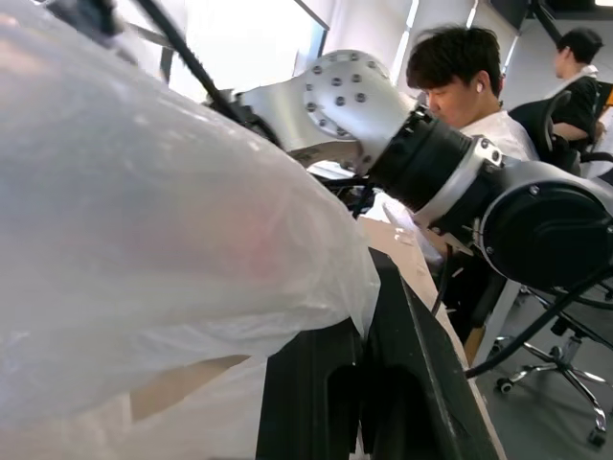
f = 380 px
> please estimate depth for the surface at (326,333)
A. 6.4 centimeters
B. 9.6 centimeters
A.
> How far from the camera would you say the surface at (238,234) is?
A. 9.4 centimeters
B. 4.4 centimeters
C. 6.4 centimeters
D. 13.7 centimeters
C.
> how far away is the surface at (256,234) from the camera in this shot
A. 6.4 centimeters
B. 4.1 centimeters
A.
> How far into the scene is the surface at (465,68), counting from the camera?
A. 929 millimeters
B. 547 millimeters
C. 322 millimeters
A.
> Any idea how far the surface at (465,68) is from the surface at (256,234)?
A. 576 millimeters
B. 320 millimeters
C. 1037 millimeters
C.
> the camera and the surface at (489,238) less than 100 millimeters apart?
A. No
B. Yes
A.
